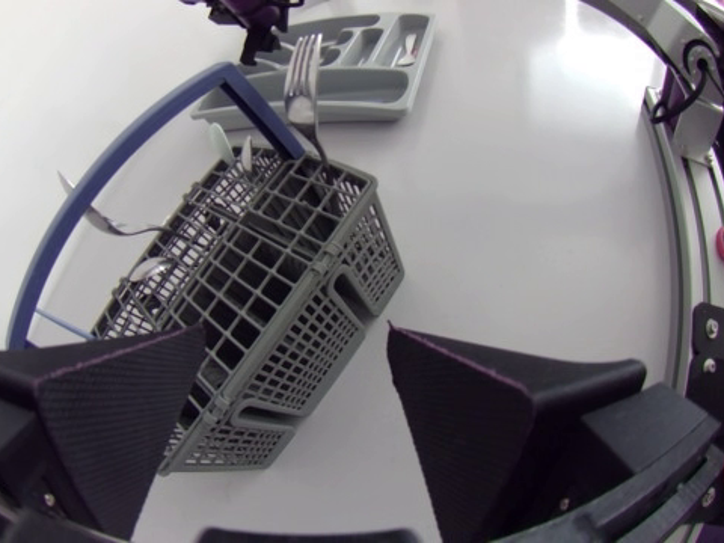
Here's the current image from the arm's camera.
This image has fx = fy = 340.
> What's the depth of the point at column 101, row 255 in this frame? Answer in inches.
approx. 18 inches
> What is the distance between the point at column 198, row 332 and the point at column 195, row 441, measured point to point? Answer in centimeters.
approx. 10 centimeters
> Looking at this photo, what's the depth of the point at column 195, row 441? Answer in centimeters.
approx. 15 centimeters
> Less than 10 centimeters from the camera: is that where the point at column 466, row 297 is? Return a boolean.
false
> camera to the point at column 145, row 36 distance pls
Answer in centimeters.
approx. 51 centimeters
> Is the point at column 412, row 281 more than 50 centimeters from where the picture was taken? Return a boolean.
false
